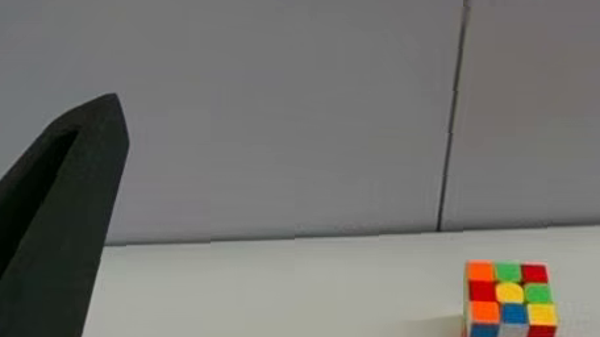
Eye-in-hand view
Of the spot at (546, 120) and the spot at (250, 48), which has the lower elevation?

The spot at (546, 120).

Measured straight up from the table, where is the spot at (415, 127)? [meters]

Roughly 0.108 m.

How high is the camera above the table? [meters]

Roughly 0.460 m.

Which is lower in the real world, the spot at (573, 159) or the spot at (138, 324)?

The spot at (138, 324).

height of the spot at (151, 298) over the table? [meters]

Roughly 0.000 m.

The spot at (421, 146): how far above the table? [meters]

Roughly 0.088 m.

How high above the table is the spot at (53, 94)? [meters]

Roughly 0.145 m.

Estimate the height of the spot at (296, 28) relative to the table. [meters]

Roughly 0.192 m.

